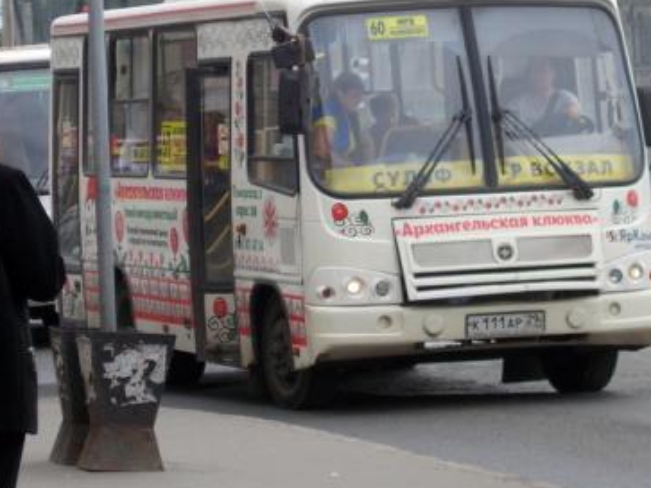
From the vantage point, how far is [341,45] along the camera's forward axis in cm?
1464

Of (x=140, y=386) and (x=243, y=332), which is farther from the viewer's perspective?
(x=243, y=332)

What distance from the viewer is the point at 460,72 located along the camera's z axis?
1469cm

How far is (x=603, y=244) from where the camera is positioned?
14.5 metres

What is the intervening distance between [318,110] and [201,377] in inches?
181

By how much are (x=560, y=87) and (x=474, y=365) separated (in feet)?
12.7

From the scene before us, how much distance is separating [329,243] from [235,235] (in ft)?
5.12

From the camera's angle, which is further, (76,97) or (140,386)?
(76,97)

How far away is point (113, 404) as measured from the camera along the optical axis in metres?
11.0

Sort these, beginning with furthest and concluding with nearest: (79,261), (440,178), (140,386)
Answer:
1. (79,261)
2. (440,178)
3. (140,386)

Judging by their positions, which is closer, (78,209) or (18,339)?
(18,339)

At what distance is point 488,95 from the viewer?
48.1 feet

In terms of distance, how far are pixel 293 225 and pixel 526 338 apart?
1.68 metres

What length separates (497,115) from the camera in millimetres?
14628

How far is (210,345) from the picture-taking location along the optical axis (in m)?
16.0

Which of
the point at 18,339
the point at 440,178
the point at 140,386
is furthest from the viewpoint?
the point at 440,178

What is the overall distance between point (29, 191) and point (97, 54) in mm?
5032

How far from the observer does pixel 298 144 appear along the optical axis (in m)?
14.5

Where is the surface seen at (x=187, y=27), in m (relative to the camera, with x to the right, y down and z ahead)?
(-1.02, -1.60, 16.54)

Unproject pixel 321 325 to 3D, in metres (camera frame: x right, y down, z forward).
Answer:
(-0.02, 0.52, 14.17)

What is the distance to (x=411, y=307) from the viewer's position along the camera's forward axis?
14.1 meters

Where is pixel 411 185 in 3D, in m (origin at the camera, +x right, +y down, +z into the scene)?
(0.55, -0.37, 14.28)

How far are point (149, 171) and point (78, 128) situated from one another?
1.71 meters
